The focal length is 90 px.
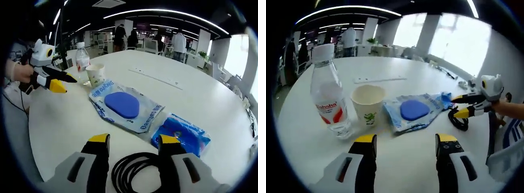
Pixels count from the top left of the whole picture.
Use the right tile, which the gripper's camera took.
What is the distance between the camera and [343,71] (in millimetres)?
396

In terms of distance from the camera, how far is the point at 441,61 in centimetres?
220.7

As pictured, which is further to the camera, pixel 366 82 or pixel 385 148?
pixel 366 82

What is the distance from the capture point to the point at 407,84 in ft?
1.39

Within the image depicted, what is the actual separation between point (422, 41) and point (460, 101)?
121.26 inches

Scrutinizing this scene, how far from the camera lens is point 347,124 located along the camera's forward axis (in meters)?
0.13

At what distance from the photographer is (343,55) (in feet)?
6.02

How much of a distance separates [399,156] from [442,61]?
2667 millimetres

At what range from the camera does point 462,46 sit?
5.169 feet

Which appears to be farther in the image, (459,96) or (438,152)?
(459,96)

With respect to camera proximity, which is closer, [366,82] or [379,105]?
[379,105]

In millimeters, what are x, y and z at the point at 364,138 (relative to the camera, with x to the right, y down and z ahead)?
(-45, 46, 85)

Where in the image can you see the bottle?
(329, 96)

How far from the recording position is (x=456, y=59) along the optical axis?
1851 mm

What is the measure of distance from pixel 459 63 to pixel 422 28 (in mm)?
1896

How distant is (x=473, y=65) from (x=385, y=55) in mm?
3029

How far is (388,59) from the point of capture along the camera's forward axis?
0.85 meters

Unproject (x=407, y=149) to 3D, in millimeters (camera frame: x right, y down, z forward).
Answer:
(9, 113, 165)
